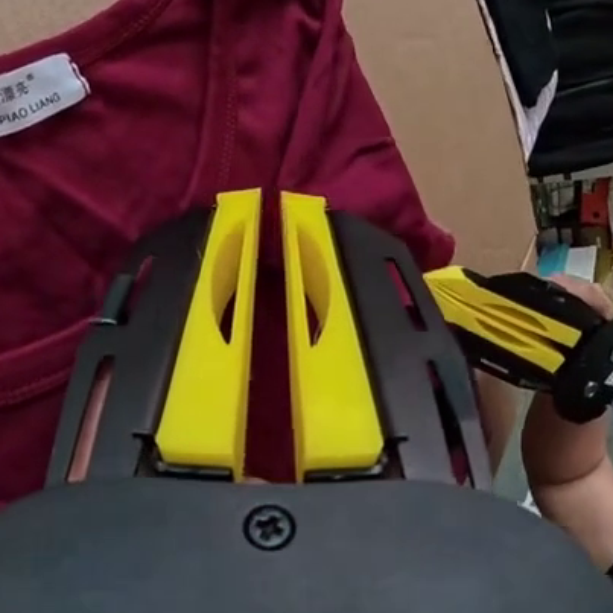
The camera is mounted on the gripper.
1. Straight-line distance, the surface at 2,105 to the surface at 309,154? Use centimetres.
23.6 centimetres.
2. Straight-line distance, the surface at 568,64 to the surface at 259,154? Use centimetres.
266.4 centimetres.
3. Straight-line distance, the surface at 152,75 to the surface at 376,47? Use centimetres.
31.2 centimetres.
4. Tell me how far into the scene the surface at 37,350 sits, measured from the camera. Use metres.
0.205 metres.
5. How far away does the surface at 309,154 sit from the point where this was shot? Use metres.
0.338 metres.
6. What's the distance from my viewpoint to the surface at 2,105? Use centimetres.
16.8 centimetres.
